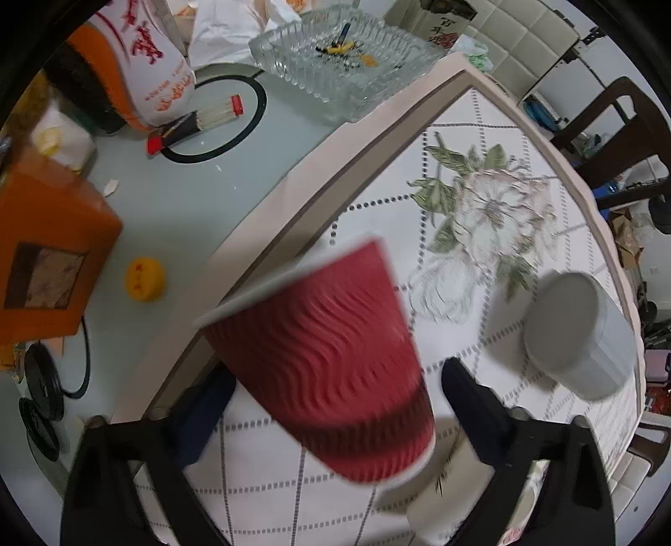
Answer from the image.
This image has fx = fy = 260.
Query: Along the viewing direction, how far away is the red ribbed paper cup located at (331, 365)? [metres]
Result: 0.076 metres or so.
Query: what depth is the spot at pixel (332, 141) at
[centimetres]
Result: 16.1 centimetres.
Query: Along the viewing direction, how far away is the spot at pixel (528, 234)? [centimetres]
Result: Maybe 17.5 centimetres.
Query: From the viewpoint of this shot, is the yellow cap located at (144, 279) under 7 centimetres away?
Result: no
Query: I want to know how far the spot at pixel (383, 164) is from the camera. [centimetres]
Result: Its depth is about 16.4 centimetres.
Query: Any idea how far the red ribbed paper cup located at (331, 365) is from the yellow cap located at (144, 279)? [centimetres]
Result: 13.7 centimetres
